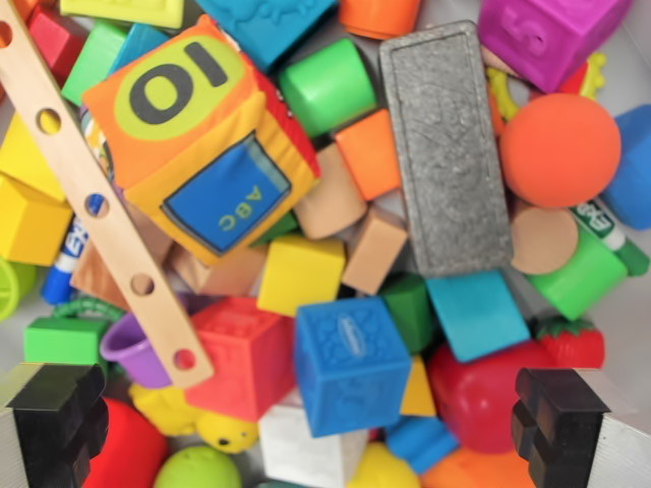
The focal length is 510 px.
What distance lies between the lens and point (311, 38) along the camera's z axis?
30.9cm

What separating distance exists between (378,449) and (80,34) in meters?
0.32

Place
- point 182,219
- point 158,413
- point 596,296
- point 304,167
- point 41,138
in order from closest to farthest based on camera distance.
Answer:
point 182,219
point 304,167
point 41,138
point 596,296
point 158,413

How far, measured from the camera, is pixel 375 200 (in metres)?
0.33

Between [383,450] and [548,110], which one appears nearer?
[548,110]

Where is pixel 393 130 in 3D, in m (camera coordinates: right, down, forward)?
(0.032, -0.061, 0.274)

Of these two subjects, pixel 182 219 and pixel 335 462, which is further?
pixel 335 462

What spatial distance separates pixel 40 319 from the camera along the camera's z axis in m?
0.34

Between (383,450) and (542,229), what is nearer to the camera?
(542,229)

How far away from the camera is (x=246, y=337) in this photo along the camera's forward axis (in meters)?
0.29

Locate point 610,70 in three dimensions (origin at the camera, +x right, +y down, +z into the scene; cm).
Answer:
(16.3, -10.3, 30.5)

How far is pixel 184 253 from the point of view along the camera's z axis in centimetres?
33.4

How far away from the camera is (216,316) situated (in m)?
0.32

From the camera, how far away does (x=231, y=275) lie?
33.4 cm

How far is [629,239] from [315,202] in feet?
0.69

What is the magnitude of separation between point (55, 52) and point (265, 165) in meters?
0.14

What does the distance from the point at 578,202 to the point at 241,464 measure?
0.30 meters

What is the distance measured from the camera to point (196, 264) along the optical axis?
32.6cm

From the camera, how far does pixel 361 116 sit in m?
0.31

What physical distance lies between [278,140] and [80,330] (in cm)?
19.4

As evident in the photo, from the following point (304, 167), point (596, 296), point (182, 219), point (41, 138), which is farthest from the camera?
point (596, 296)

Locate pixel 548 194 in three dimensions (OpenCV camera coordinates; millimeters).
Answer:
(112, -26, 269)

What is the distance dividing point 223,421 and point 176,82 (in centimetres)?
21.8
